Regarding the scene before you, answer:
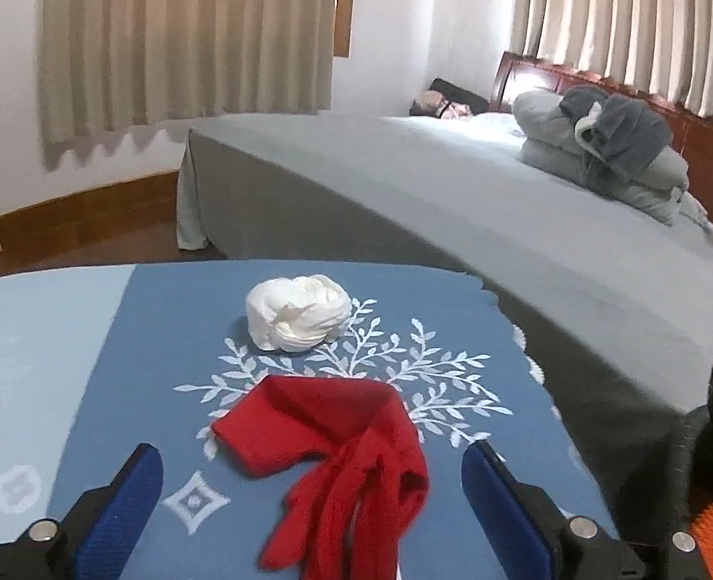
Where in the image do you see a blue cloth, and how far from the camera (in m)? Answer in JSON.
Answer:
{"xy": [155, 542], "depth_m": 0.140}

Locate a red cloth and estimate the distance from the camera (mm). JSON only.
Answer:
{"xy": [345, 477], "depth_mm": 151}

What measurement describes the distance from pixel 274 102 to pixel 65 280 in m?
1.968

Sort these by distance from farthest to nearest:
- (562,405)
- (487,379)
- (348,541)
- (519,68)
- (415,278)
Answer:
(519,68)
(562,405)
(415,278)
(487,379)
(348,541)

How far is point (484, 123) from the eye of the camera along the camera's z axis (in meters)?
2.196

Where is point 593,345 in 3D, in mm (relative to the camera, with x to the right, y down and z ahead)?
(309, 63, 454)

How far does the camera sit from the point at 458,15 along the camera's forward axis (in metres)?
2.473

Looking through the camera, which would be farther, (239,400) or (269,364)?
(269,364)

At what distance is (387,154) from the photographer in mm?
1078

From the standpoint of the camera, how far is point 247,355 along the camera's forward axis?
0.260 metres

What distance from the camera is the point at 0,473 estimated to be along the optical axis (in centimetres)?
14.0

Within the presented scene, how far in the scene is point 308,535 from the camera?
0.469 ft

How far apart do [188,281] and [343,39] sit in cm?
235.1

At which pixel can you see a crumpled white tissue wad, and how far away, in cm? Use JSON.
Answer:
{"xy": [299, 312], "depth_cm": 25.6}

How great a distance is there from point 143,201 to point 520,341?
1.971m

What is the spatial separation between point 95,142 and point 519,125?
1892 millimetres

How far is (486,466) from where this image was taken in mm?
93

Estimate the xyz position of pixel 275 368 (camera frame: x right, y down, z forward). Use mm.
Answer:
(-52, 51, 253)

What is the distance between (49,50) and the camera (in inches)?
44.32

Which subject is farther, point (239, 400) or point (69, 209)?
point (69, 209)

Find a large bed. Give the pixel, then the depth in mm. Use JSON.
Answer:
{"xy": [508, 228], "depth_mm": 684}
